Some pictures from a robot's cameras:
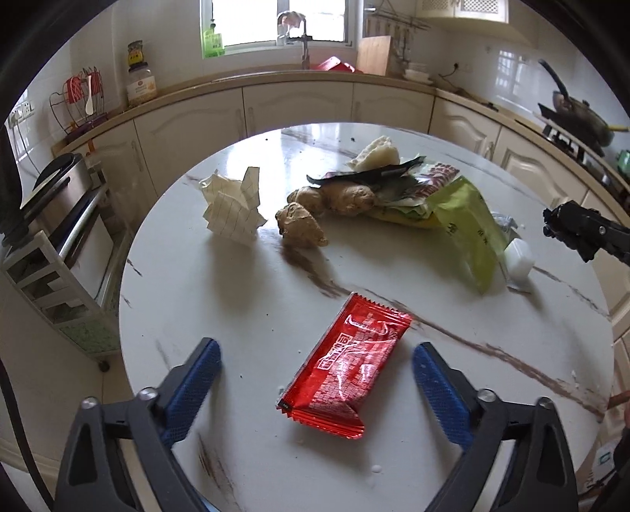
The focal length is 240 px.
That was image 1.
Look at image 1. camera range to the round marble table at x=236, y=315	13.4 centimetres
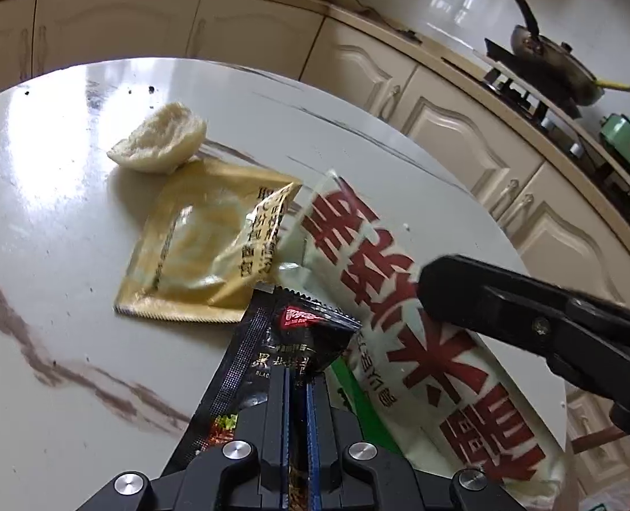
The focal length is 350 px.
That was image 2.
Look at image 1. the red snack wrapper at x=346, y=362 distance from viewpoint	10.4 centimetres
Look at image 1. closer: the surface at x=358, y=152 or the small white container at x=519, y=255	the small white container at x=519, y=255
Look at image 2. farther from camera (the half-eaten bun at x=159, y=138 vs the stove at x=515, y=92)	the stove
